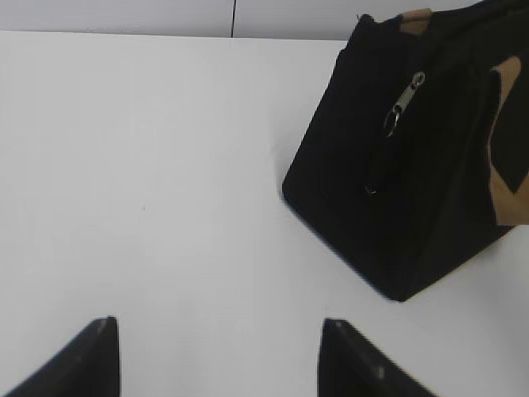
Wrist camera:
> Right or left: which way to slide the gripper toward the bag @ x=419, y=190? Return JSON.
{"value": "right"}
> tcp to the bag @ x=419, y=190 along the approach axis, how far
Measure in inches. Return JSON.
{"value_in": 9.0}
